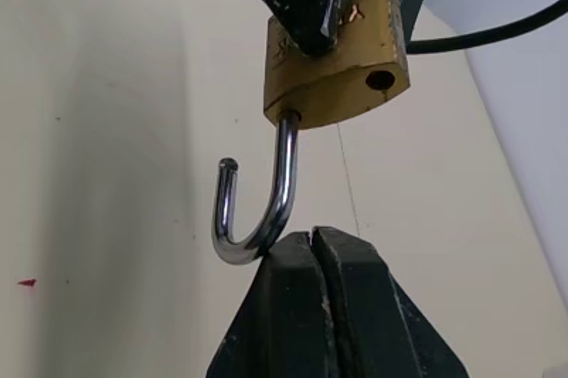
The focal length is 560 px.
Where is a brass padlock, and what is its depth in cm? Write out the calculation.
Position in the image: (337, 87)
Edge pixels: (265, 90), (401, 22)
Size in the image = sqrt((401 - 265)^2 + (90 - 22)^2) = 152 px
Physical size: about 3.0 cm
Distance = focal length * physical size / size in the image = 560 * 3.0 / 152 = 11.1 cm
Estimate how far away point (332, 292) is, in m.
0.073
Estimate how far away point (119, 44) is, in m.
0.309
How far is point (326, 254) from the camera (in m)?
0.080
